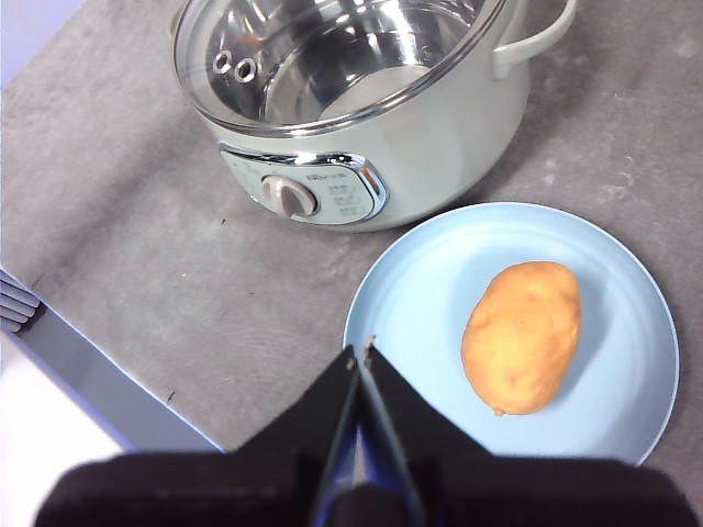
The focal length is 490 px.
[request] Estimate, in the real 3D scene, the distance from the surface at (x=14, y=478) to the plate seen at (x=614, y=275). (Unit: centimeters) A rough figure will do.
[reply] 48 cm
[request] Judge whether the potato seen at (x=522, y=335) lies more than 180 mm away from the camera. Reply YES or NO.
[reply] YES
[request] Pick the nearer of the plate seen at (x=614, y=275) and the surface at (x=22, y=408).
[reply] the plate seen at (x=614, y=275)
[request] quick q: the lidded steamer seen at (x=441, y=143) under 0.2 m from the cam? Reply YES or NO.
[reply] NO
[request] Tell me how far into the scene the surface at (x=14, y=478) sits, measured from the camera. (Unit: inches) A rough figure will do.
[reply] 16 in
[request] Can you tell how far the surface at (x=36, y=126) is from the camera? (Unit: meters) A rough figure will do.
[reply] 0.61 m
